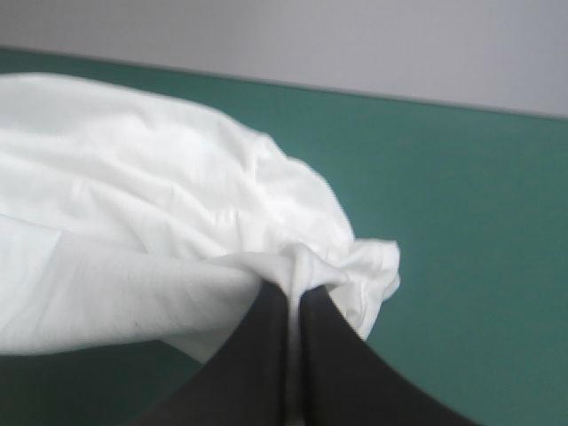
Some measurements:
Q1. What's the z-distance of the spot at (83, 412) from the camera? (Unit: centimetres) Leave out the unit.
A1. 27.2

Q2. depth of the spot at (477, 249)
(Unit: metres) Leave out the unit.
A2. 0.326

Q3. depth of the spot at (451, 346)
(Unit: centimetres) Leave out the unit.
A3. 29.7

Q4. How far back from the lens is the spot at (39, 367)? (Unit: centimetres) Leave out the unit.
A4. 28.2

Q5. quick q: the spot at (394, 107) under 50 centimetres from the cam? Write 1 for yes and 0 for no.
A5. 1

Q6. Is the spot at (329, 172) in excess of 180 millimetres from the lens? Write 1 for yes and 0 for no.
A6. 1

